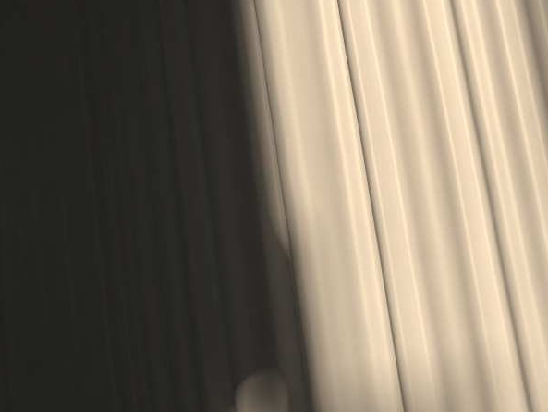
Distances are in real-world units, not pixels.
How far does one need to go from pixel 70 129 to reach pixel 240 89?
1.55m

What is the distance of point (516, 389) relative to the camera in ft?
13.6

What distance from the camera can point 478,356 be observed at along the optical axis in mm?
4221

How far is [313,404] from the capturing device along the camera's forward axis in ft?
15.2

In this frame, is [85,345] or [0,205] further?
[0,205]

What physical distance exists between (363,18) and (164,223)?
1.83 m

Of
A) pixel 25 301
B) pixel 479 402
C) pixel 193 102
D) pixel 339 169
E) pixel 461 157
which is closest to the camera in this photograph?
pixel 479 402

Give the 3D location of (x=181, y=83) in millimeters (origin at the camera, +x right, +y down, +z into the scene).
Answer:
(-632, -825, 5672)

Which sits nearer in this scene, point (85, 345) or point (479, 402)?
point (479, 402)

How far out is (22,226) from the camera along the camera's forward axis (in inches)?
247

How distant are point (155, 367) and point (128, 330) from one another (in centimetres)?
33

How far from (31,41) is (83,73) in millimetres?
714

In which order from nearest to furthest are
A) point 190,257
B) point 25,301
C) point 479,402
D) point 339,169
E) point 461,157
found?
1. point 479,402
2. point 461,157
3. point 339,169
4. point 190,257
5. point 25,301

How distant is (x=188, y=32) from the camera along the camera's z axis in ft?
19.0

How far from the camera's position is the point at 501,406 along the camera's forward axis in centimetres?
411

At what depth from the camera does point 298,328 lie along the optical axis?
491 centimetres

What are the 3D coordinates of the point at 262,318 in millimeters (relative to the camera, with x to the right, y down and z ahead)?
(-68, 689, 4968)

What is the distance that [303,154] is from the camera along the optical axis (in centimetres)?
503

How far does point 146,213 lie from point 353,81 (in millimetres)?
1741

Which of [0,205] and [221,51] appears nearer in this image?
[221,51]

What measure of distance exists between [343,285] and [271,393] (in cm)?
80

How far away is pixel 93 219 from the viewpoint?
19.0 ft

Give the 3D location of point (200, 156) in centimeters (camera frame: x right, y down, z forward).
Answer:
(-50, -33, 554)
